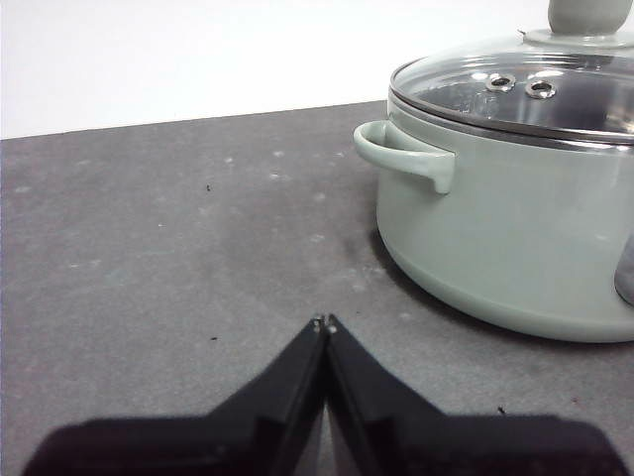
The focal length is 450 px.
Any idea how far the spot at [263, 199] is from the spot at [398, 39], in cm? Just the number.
45.7
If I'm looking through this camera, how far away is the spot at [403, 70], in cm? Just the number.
34.5
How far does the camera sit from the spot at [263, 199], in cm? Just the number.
47.3
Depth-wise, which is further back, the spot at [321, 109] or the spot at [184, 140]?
spot at [321, 109]
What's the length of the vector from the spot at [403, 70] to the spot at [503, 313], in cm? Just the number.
19.5
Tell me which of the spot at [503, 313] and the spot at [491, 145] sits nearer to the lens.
spot at [491, 145]
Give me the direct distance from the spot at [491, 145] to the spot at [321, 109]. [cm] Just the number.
56.9
